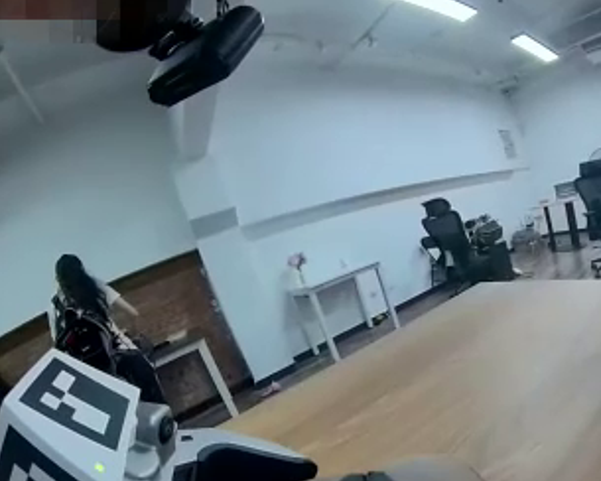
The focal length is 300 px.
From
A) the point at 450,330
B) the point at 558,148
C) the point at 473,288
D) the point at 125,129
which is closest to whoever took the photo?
the point at 450,330

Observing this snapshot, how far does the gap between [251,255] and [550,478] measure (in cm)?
291.5

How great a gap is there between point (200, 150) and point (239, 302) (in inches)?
52.67

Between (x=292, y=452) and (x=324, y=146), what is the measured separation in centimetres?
335.9

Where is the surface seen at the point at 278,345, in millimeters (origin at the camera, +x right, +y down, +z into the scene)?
(-232, 991, 2753)

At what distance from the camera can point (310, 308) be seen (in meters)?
3.054

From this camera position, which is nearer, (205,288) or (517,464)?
(517,464)

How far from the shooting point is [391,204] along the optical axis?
3.607 meters

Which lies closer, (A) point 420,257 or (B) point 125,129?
(B) point 125,129

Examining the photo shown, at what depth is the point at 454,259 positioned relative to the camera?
2.582m

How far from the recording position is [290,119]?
3.250 meters

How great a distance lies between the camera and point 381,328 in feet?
9.921

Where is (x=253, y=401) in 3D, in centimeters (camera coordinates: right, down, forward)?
(-46.1, 135.7, 235.4)

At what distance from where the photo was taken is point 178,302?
105.12 inches

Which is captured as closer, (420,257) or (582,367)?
(582,367)

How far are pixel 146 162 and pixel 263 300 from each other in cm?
164.8

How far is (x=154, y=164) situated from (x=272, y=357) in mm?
2081

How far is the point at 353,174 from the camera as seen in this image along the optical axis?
3411mm

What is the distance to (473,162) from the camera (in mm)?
4212

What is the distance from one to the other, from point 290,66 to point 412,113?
169.5cm

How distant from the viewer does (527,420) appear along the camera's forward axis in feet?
0.587

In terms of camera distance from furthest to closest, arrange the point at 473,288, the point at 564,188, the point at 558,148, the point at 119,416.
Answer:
1. the point at 558,148
2. the point at 564,188
3. the point at 473,288
4. the point at 119,416

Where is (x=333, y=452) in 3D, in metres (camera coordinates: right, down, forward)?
(0.027, 0.220, 0.259)
